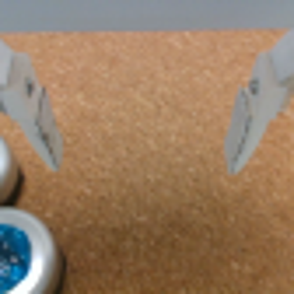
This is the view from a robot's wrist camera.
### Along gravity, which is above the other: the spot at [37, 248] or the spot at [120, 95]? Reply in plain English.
It's the spot at [37, 248].

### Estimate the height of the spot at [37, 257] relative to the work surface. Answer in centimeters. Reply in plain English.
Its height is 3.6 centimetres.

